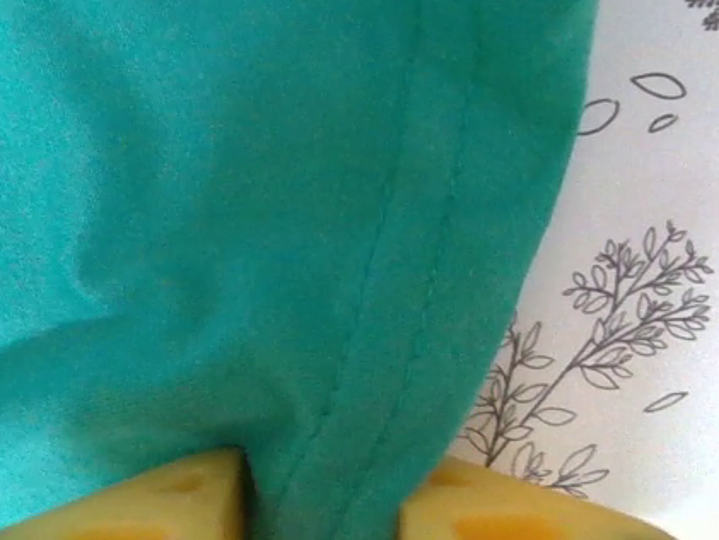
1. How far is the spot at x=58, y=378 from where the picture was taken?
3.5 inches
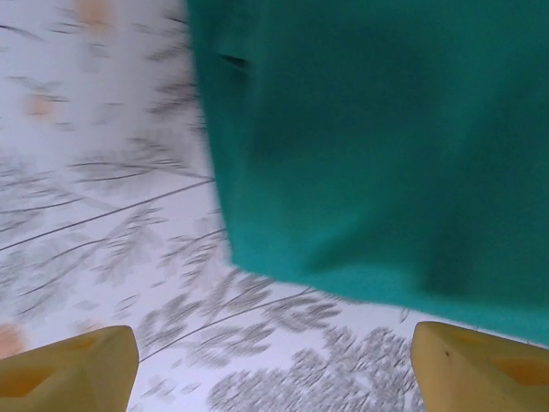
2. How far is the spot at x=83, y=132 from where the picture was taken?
5.4 inches
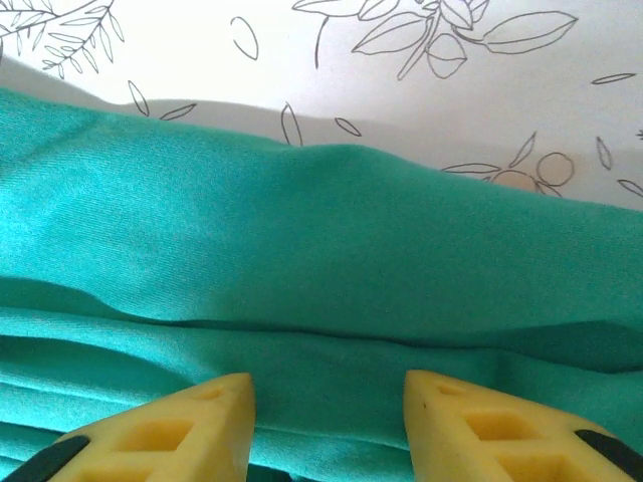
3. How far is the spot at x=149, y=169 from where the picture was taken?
3.5 inches
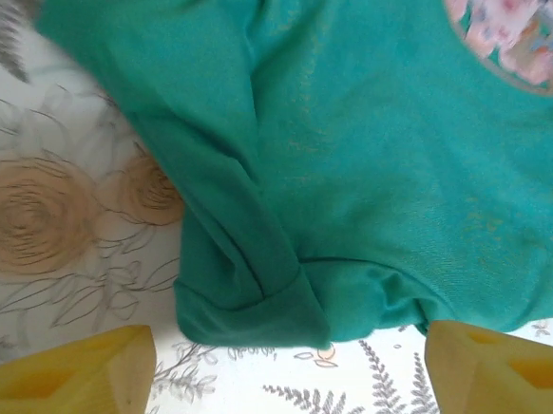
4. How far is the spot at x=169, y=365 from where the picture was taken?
5.1 inches
